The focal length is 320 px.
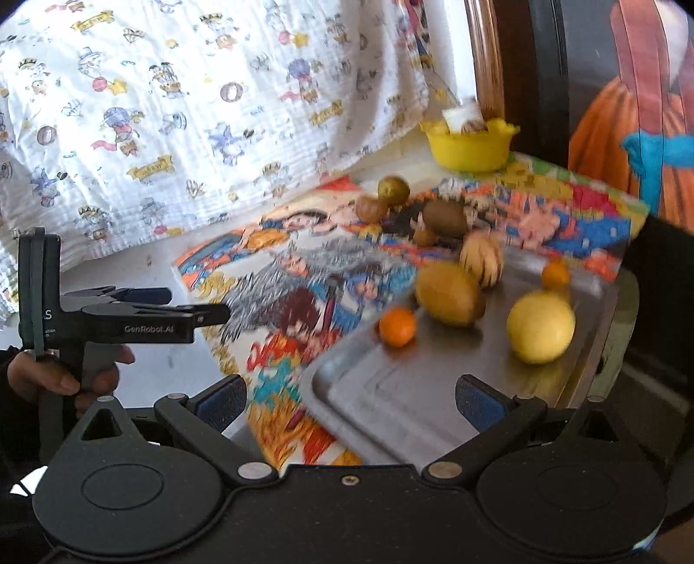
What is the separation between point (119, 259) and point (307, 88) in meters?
0.422

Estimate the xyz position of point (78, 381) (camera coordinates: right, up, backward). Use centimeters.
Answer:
(-19.6, -5.9, -16.6)

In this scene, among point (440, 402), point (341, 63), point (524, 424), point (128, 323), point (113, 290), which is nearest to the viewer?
point (524, 424)

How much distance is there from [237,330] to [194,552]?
0.987ft

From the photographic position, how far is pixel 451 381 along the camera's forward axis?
247 mm

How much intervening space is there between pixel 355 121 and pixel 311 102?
11.0 centimetres

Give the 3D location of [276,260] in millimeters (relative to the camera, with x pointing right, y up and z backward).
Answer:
(-97, 51, -414)

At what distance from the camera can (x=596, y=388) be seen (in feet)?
2.270

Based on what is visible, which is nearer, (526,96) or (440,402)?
(440,402)

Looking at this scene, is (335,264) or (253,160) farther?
(253,160)

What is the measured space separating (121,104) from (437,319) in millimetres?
508

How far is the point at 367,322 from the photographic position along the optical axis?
0.300 meters

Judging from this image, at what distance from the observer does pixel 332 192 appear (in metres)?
0.607

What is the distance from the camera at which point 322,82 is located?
0.460 m

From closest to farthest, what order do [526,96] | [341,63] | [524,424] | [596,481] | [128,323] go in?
[596,481] < [524,424] < [128,323] < [341,63] < [526,96]

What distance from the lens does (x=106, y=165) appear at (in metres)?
0.344

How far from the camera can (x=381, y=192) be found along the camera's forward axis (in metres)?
0.510

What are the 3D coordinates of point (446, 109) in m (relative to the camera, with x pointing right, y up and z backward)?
(0.192, 0.381, -0.554)

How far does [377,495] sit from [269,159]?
52.4 centimetres

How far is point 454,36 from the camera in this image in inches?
22.57

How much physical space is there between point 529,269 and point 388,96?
45.1cm

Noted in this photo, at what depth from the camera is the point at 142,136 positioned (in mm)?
355

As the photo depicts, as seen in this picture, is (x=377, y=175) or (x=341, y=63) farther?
(x=377, y=175)
